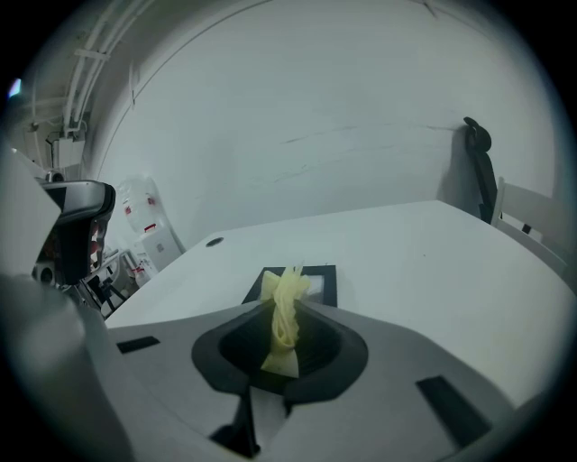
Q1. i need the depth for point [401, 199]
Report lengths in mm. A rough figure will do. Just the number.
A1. 564

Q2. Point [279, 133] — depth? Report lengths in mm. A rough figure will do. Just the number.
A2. 562

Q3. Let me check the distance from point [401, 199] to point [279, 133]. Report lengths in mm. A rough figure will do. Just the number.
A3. 686

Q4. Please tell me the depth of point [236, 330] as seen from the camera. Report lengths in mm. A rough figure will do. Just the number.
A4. 63

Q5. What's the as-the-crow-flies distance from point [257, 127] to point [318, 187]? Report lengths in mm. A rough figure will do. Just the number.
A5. 421

